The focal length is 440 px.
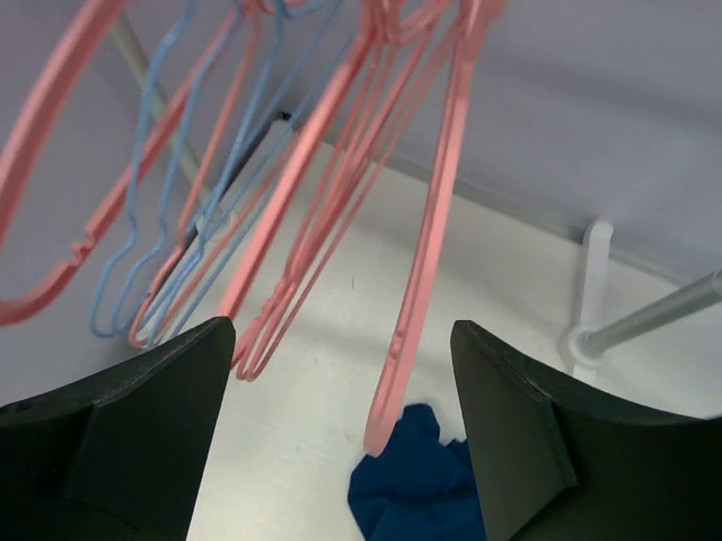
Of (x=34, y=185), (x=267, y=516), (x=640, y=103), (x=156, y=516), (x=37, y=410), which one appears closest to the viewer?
(x=37, y=410)

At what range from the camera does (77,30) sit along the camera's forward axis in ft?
0.76

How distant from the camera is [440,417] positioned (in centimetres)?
54.4

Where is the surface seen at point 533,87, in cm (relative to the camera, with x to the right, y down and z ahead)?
(19.4, -20.9, 48.0)

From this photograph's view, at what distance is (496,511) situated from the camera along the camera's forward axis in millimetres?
102

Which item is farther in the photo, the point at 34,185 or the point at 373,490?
the point at 373,490

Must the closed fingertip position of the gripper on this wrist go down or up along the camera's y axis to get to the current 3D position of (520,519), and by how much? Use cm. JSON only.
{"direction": "down", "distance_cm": 3.2}

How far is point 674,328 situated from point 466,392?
609 millimetres

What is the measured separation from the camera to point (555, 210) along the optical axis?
63.6 cm

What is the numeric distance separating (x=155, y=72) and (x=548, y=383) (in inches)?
14.72

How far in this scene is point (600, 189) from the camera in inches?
22.40

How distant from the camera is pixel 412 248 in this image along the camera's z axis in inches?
24.66

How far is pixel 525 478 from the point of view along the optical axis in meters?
0.09

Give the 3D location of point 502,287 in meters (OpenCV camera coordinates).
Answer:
(0.201, 0.015, 0.607)

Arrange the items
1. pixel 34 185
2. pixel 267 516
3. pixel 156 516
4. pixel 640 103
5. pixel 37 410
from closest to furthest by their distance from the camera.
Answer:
pixel 37 410 → pixel 156 516 → pixel 34 185 → pixel 640 103 → pixel 267 516

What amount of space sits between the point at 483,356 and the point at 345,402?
0.46 metres

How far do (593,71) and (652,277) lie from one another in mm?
328

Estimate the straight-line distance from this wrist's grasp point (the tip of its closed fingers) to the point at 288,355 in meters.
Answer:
0.43

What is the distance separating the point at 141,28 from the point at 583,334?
0.56 metres

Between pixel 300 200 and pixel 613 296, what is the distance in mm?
462

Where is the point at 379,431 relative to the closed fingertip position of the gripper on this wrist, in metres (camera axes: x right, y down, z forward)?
(0.017, 0.061, 0.074)

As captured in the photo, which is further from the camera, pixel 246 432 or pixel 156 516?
pixel 246 432

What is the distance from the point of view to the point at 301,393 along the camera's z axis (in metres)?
0.55

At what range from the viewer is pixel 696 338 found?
0.58m

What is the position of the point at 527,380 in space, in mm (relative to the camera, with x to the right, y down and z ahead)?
(35, 21, 91)

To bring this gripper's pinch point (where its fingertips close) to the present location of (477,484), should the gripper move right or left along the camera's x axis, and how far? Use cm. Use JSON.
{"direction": "right", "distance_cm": 3.8}

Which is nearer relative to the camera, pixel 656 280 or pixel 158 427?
pixel 158 427
